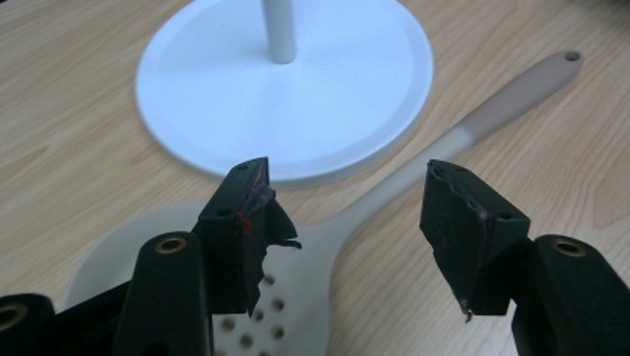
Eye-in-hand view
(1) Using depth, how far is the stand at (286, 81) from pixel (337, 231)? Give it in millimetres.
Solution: 113
